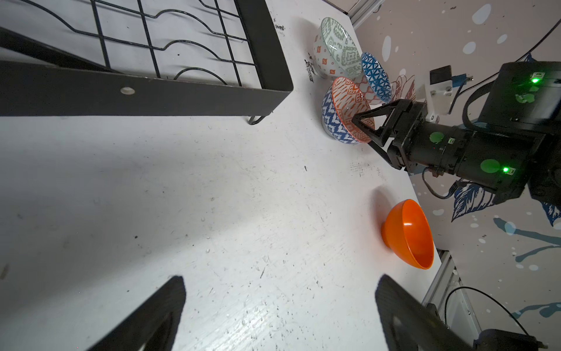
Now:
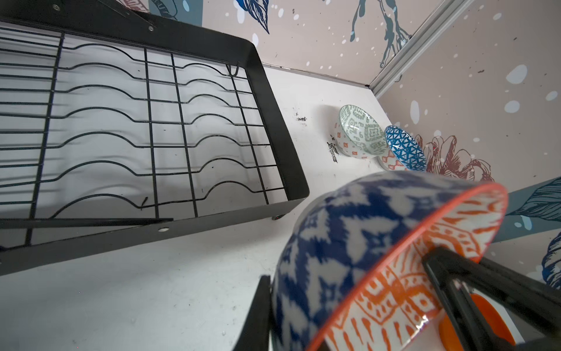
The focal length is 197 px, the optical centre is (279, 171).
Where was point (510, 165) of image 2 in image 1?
[454, 105]
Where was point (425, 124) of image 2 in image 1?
[394, 62]
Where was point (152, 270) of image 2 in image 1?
[113, 153]
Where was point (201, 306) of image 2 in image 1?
[177, 194]
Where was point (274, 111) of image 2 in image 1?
out of view
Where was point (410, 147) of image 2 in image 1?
[379, 79]
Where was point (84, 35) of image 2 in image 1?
out of view
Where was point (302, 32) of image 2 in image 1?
out of view
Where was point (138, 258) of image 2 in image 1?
[93, 138]
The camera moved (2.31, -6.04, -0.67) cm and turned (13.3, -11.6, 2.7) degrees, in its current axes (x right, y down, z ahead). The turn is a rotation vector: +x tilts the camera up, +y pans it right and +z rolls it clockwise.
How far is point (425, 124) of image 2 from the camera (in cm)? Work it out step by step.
Same point in image 1: (394, 62)
Lens distortion: small, but non-square pixels can throw off triangulation
Depth ≈ 57.6 cm
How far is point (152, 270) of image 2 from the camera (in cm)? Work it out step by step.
Same point in image 1: (113, 153)
Lens distortion: small, but non-square pixels can throw off triangulation
Depth ≈ 20.2 cm
